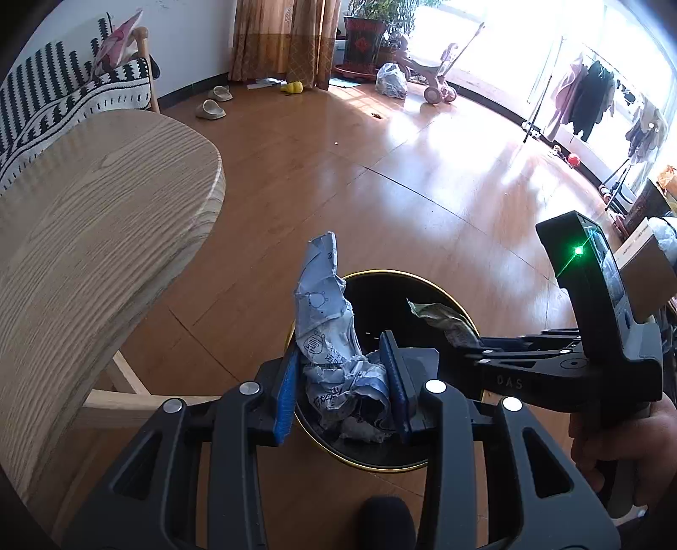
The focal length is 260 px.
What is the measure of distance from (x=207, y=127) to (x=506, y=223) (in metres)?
1.433

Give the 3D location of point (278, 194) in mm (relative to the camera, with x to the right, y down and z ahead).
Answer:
(-190, -248, 768)

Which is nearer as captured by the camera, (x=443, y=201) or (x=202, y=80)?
(x=443, y=201)

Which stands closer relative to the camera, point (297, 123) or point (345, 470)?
point (345, 470)

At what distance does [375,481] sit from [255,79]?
231.1 centimetres

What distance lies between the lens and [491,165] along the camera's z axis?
3.708ft

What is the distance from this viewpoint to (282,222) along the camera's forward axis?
70.4 cm

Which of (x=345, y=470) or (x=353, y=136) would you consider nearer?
(x=345, y=470)

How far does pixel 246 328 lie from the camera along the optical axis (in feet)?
1.714

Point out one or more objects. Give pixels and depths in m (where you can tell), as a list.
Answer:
- round-edged pale wooden table (97, 237)
- black-and-white patterned throw (51, 101)
- crumpled blue-and-white printed wrapper (325, 334): 0.103 m

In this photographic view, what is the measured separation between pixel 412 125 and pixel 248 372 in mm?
1408

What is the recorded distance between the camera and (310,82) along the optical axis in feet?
4.466

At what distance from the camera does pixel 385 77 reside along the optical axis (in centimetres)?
146.2

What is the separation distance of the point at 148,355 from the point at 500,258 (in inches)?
40.15

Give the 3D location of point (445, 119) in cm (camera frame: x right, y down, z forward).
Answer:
(72.0, -104.4, 143.3)

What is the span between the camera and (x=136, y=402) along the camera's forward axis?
0.193 meters

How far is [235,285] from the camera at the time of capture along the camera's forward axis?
0.575m

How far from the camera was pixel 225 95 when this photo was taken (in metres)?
1.268
